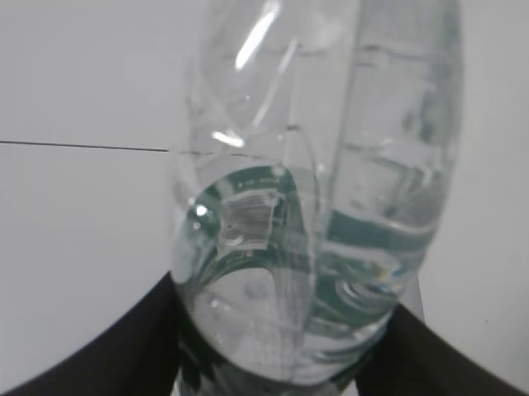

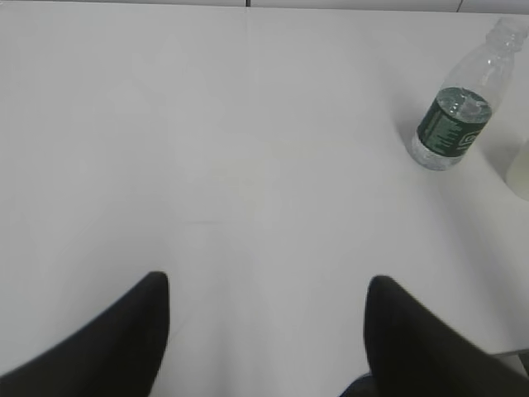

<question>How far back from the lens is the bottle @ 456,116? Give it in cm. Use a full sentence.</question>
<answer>Along the camera's viewing axis, the bottle @ 456,116 is 40.8 centimetres out.</answer>
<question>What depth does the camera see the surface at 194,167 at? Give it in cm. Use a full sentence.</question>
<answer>The range from the camera to the surface at 194,167 is 44.6 centimetres.</answer>
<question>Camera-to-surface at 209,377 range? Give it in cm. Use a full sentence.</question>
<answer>The distance between the lens and the surface at 209,377 is 31.3 centimetres.</answer>
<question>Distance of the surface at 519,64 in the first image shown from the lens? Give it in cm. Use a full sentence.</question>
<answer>The surface at 519,64 in the first image shown sits 28.3 centimetres from the camera.</answer>
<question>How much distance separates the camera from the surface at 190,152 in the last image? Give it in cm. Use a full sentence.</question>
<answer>The surface at 190,152 in the last image appears at a camera distance of 45.8 centimetres.</answer>
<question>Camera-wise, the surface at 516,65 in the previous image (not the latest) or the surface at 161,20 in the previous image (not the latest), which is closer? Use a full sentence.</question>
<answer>Comparing the surface at 516,65 in the previous image (not the latest) with the surface at 161,20 in the previous image (not the latest), the nearer to the camera is the surface at 516,65 in the previous image (not the latest).</answer>
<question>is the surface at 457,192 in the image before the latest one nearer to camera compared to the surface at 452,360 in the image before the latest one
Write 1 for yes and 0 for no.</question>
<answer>0</answer>
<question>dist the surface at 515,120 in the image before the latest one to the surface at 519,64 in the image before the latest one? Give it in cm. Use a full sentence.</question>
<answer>Going straight from the surface at 515,120 in the image before the latest one to the surface at 519,64 in the image before the latest one covers 3.9 centimetres.</answer>
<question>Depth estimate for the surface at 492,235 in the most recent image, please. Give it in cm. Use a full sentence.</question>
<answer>Measured from the camera, the surface at 492,235 in the most recent image is 42.3 centimetres away.</answer>
